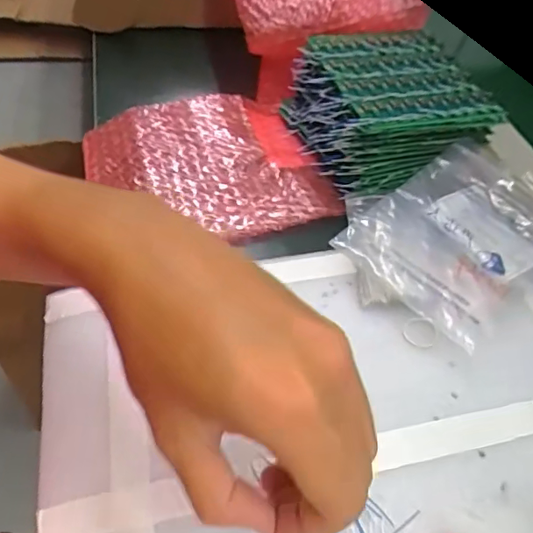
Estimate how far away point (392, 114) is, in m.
0.415
